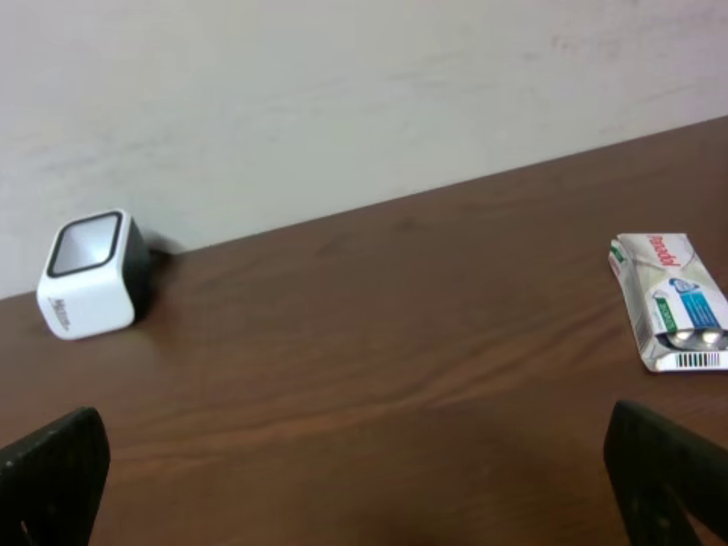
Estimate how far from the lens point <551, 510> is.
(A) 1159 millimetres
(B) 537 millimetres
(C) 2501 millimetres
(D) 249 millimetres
D

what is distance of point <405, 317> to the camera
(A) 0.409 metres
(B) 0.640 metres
A

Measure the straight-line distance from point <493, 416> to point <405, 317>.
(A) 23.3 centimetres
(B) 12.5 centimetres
B

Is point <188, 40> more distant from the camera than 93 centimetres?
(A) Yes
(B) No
B

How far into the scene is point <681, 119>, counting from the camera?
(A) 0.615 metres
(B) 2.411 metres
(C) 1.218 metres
A

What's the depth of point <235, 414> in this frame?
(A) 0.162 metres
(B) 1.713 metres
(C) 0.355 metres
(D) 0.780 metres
C

